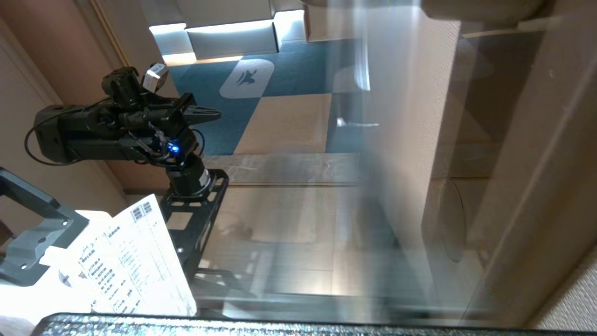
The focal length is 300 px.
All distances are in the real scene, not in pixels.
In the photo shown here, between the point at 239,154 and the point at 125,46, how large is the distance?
79.8 cm

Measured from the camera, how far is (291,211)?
4.518 ft

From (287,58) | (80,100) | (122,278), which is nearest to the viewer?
(122,278)

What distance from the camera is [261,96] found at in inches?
93.37

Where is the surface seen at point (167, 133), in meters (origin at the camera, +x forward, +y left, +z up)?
(0.592, 0.260, 0.069)

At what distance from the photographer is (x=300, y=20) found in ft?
10.147

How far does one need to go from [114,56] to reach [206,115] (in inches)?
33.38

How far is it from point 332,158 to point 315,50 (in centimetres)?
177.4

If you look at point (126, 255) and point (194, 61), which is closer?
point (126, 255)

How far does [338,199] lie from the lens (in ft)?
4.506

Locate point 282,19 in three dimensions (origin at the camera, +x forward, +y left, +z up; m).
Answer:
(3.095, 0.176, 1.528)

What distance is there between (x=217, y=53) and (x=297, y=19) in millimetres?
910

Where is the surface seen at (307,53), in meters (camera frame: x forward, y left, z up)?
(2.948, -0.075, 1.124)

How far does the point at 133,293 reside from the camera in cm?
44.0

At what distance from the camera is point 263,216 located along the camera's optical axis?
1.388m

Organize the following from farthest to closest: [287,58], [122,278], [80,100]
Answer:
[287,58] > [80,100] > [122,278]

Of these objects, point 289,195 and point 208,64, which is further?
point 208,64

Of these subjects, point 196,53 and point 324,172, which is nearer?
point 324,172

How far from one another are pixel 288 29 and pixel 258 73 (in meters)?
0.768

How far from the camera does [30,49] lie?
1.134 meters

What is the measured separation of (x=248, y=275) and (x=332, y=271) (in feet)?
1.064

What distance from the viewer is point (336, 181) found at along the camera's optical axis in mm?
1456

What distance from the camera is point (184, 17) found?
118.07 inches
